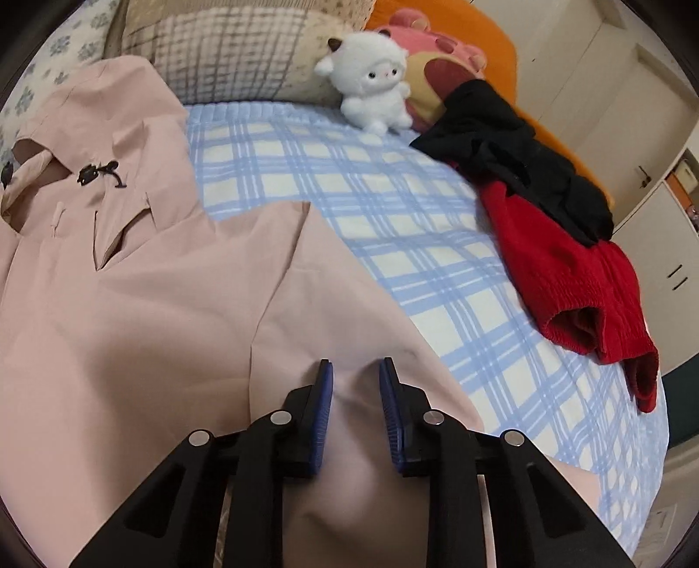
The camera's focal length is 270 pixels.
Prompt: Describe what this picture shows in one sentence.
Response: A black two-fingered gripper is held over a pale pink garment spread on a bed with a blue and white checked sheet, with other clothes, plush toys and a cushion nearby.

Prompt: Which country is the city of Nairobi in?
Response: Nairobi is in Kenya.

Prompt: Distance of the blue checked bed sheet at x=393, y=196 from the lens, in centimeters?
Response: 24.6 cm.

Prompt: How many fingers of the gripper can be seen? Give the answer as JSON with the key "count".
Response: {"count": 2}

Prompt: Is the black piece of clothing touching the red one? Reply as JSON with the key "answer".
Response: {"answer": "yes"}

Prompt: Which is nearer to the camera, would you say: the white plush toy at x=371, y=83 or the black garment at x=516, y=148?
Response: That would be the white plush toy.

